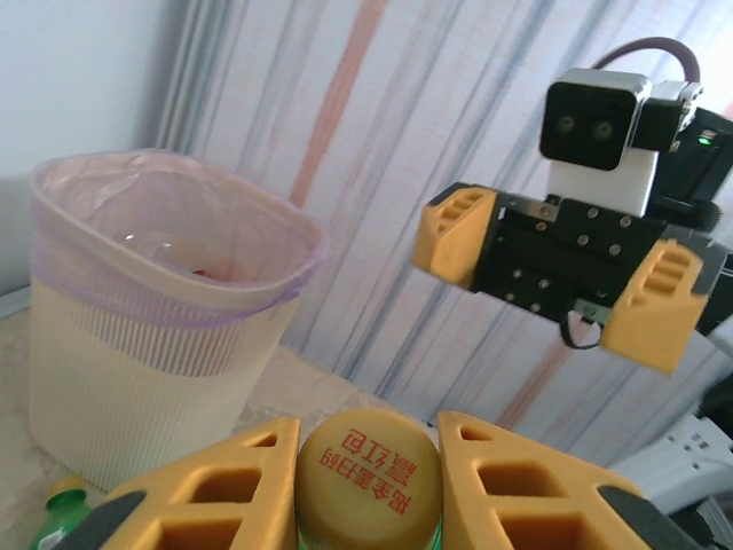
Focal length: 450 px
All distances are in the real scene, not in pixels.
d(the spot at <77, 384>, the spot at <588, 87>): 46cm.
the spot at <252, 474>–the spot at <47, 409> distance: 49cm.
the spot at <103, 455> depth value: 44cm.
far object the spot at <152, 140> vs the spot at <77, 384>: The spot at <152, 140>.
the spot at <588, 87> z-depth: 21cm.
